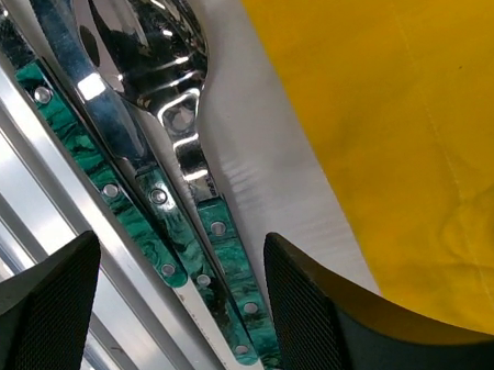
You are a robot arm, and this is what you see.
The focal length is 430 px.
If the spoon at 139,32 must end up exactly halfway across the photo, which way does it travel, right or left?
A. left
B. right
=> B. right
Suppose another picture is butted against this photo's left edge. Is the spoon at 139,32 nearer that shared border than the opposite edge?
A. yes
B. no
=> A. yes
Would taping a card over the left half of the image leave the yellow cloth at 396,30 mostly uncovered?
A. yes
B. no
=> A. yes
